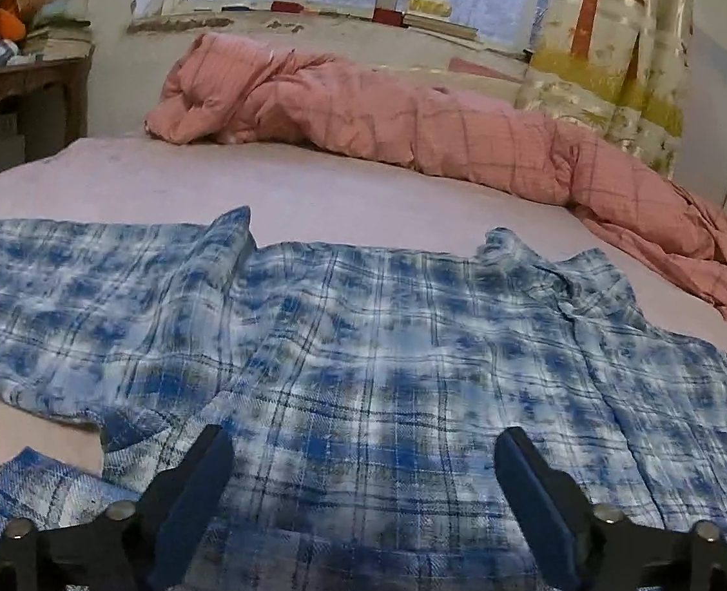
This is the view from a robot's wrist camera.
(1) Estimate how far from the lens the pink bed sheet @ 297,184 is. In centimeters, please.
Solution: Somewhere near 53 cm.
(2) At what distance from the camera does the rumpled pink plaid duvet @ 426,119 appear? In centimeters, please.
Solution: It's about 72 cm away.
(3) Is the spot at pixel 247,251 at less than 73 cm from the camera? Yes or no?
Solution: Yes
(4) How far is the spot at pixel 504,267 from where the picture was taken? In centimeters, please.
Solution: 36 cm.
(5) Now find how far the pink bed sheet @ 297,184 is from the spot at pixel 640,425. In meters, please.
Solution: My estimate is 0.49 m.
